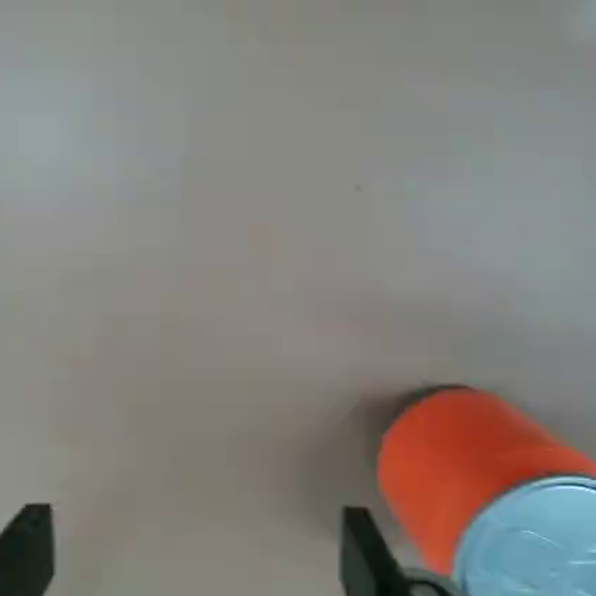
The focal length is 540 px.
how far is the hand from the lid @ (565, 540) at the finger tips 15.8 inches
